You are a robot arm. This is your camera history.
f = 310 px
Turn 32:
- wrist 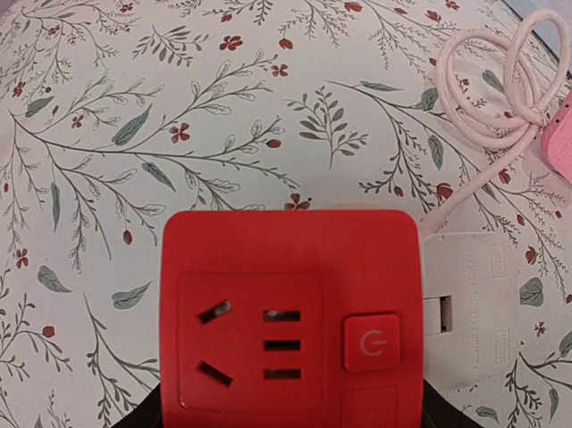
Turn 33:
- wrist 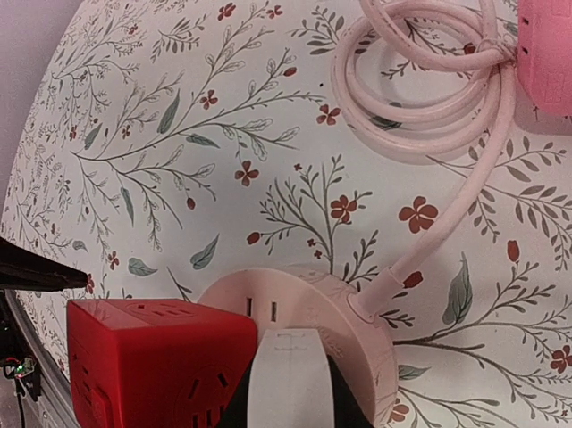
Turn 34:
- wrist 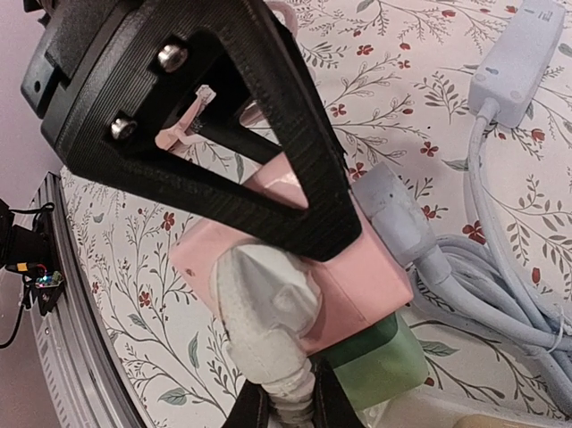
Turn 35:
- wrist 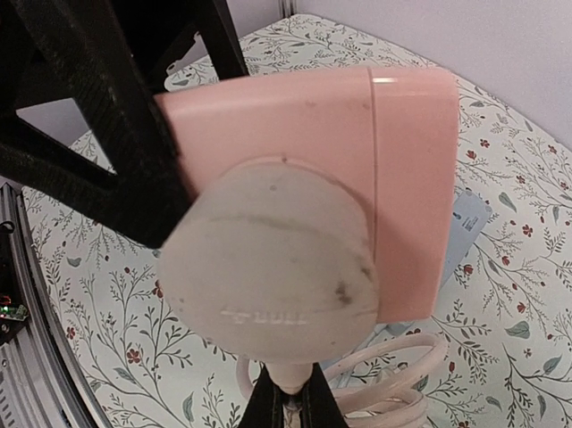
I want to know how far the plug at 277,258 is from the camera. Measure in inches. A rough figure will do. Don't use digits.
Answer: two inches
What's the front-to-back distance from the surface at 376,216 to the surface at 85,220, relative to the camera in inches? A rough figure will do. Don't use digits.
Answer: eleven inches
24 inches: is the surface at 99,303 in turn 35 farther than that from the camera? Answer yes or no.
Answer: no
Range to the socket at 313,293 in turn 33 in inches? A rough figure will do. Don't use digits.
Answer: four inches
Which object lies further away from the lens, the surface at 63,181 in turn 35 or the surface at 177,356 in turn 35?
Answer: the surface at 177,356 in turn 35
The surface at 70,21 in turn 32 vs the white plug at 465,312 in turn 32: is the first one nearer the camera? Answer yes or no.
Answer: no
